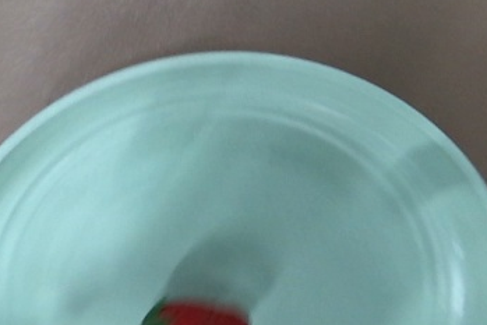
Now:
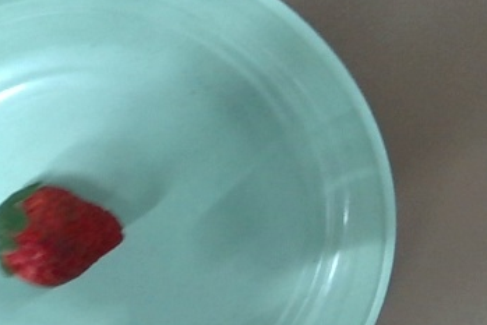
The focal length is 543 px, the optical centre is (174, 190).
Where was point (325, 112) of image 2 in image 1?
[398, 143]
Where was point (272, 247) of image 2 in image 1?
[388, 280]
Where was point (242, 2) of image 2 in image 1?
[288, 74]
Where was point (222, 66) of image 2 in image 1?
[288, 131]
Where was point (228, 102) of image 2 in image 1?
[303, 160]
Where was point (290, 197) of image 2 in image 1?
[391, 228]
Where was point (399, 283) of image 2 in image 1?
out of view
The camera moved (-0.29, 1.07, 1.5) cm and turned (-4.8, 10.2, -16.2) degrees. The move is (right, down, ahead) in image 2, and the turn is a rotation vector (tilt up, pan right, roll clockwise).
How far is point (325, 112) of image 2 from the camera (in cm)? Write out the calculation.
Same point in image 1: (398, 143)
Lens distortion: small
Without the rotation = (398, 143) rotated by (4.8, -10.2, 16.2) degrees = (304, 149)
Disparity in y = 149 - 112 = 37 px
Pixels from centre = 149 - 190 = -41 px
Depth = (focal length · move down - pixels from centre · move ahead) / disparity = (543 · 1.07 - (-41) · 1.5) / 37 = (581.01 - (-61.5)) / 37 = 642.51 / 37 = 17.4 cm
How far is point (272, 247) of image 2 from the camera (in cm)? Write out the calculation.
Same point in image 1: (388, 280)
Lens distortion: small
Without the rotation = (388, 280) rotated by (4.8, -10.2, 16.2) degrees = (257, 271)
Disparity in y = 271 - 247 = 24 px
Pixels from centre = 271 - 190 = 81 px
Depth = (focal length · move down - pixels from centre · move ahead) / disparity = (543 · 1.07 - 81 · 1.5) / 24 = (581.01 - 121.5) / 24 = 459.51 / 24 = 19.1 cm
